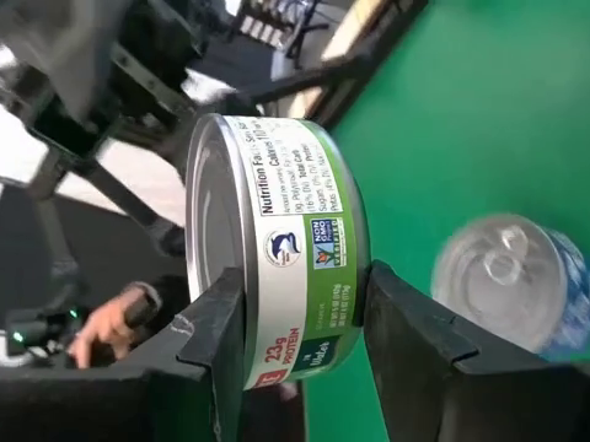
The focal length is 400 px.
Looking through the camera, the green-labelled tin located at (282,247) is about 0.09 meters away.
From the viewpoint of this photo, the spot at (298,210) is 0.10 meters away.
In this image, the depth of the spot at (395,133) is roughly 0.42 meters.
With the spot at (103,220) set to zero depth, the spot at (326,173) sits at -2.30 meters.
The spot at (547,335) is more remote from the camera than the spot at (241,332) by 0.12 meters.
